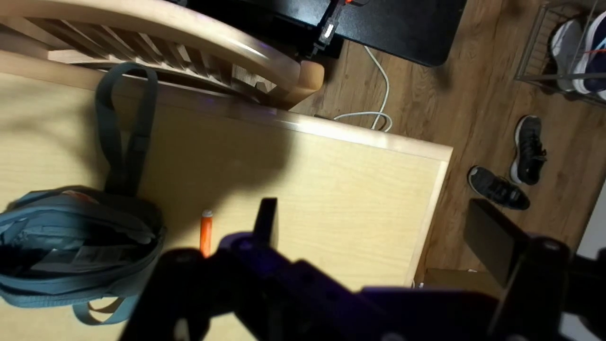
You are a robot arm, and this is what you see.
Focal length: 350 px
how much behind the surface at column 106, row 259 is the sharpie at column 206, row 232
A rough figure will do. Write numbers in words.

ten centimetres

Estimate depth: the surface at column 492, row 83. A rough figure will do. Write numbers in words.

one hundred forty-seven centimetres

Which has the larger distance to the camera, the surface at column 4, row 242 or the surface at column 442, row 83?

the surface at column 442, row 83

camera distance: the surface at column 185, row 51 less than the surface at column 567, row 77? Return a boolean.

true

